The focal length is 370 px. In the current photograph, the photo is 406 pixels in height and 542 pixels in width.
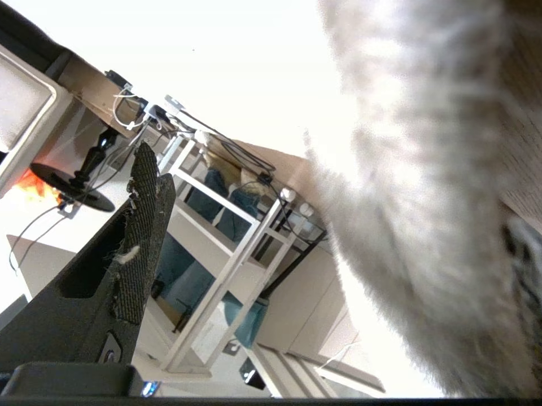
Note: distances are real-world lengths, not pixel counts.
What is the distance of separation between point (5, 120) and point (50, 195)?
0.782 meters

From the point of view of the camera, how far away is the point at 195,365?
1417 millimetres

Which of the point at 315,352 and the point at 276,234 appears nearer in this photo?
the point at 276,234

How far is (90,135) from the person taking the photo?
2.079 meters

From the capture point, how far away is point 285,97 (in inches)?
14.89

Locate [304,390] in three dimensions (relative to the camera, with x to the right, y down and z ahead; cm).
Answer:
(21.6, 122.5, 235.9)

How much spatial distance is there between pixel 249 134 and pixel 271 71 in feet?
1.355

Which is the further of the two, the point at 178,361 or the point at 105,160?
the point at 105,160

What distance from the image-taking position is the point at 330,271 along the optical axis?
2.570 meters

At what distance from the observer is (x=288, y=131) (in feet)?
1.715

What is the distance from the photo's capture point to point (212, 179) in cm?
189.7

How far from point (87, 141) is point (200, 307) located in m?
1.339

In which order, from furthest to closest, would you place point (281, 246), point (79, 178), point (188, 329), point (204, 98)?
point (79, 178)
point (281, 246)
point (188, 329)
point (204, 98)

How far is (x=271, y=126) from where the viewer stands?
1.819 ft

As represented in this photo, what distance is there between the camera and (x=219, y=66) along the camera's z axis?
0.413m

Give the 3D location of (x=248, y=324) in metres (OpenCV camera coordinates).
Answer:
(-0.133, 0.733, 2.202)

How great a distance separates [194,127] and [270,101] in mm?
893

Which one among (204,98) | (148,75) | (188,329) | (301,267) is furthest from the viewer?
(301,267)

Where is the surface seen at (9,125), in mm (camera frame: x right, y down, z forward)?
(-867, -258, 1233)

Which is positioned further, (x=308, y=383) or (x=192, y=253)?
(x=308, y=383)

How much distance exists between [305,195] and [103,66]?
79.6cm

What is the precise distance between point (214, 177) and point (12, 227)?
1071 mm

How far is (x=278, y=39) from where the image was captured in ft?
0.838
